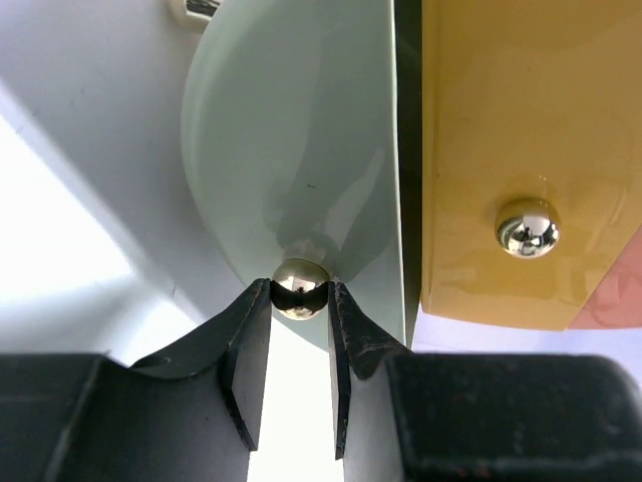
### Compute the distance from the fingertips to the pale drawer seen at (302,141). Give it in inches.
I estimate 2.4 inches.

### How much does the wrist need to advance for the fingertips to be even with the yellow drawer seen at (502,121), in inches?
1.1 inches along the approach axis.

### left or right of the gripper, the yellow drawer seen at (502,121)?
Right, that's it.

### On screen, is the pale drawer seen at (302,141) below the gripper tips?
No.

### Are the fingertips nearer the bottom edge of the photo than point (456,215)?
Yes.

